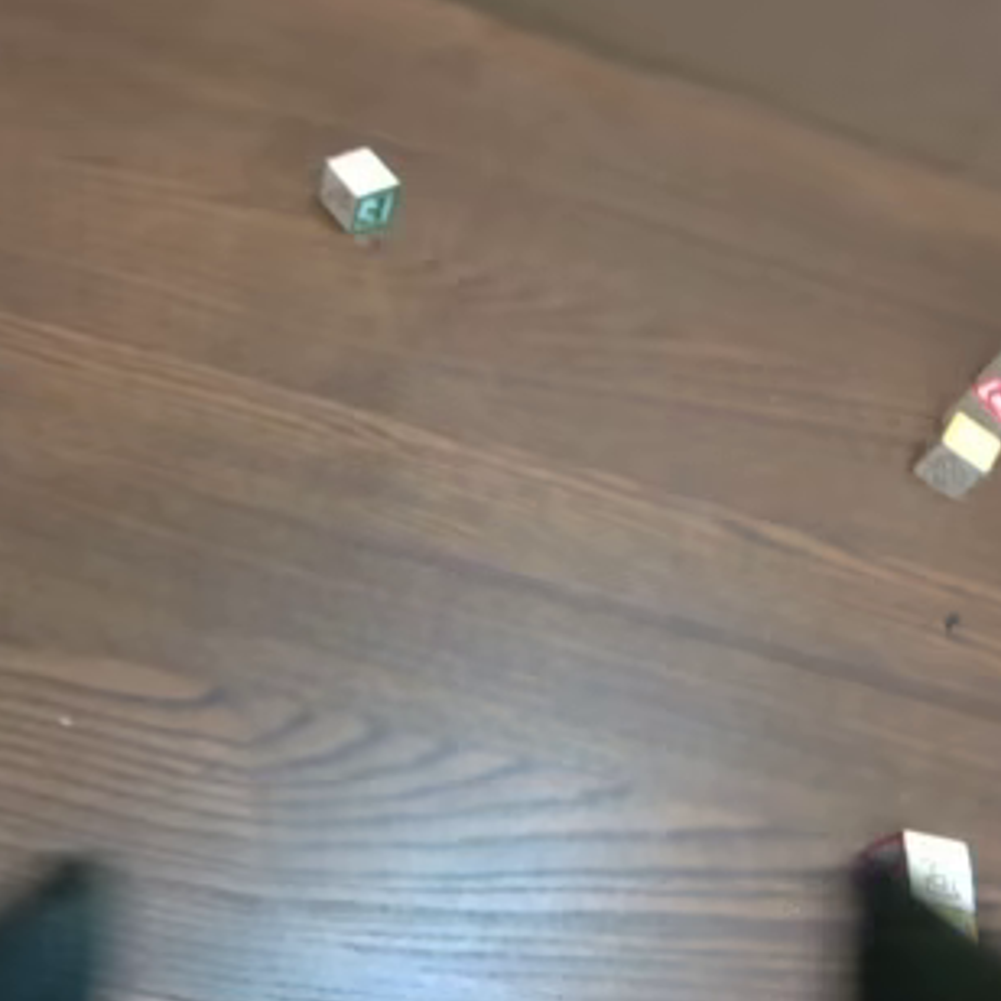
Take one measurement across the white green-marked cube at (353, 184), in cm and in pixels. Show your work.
True size ~ 4.9 cm
Edge pixels: (328, 159), (392, 223)
Apparent size = sqrt((392 - 328)**2 + (223 - 159)**2) = 91 px
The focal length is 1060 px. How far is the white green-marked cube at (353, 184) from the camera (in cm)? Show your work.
Depth = focal length * true size / apparent size = 1060 * 4.9 / 91 = 57.1 cm
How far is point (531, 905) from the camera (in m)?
0.428
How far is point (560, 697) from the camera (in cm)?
47.8
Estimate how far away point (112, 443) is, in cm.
48.7
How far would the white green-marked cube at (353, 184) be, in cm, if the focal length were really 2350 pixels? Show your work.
Depth = focal length * true size / apparent size = 2350 * 4.9 / 91 = 126.5 cm
